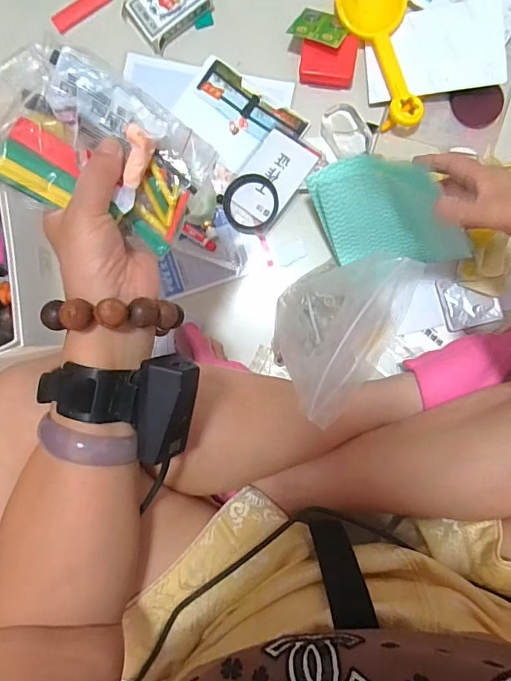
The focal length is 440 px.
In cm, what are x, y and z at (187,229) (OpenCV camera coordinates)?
(-8.1, -13.3, 51.9)

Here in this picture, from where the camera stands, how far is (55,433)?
0.280 metres

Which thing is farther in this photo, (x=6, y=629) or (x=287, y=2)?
(x=287, y=2)

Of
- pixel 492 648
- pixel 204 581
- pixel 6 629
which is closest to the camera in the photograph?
pixel 492 648

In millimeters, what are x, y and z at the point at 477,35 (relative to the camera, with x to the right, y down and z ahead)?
(249, -344, 487)

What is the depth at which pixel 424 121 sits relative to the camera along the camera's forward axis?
1.674 feet

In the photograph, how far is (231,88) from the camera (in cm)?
52.3

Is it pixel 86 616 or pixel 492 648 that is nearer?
pixel 492 648

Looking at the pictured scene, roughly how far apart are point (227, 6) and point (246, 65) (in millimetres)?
78

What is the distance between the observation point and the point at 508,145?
0.501 metres

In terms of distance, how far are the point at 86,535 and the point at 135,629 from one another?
12.9 centimetres

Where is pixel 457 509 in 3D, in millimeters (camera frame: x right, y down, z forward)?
(179, 150, 386)

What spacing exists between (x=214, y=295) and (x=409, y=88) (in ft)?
1.085

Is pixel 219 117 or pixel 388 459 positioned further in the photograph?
pixel 219 117

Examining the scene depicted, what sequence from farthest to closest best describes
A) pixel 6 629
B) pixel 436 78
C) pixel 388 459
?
pixel 436 78 → pixel 388 459 → pixel 6 629

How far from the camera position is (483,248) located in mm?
468

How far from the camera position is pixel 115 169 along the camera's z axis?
11.42 inches

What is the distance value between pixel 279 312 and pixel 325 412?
0.115m

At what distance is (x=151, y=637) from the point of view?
35.4cm

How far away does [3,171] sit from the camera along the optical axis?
278mm

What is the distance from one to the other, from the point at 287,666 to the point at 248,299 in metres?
0.370

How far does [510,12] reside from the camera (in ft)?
1.583

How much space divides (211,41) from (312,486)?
53.0 cm
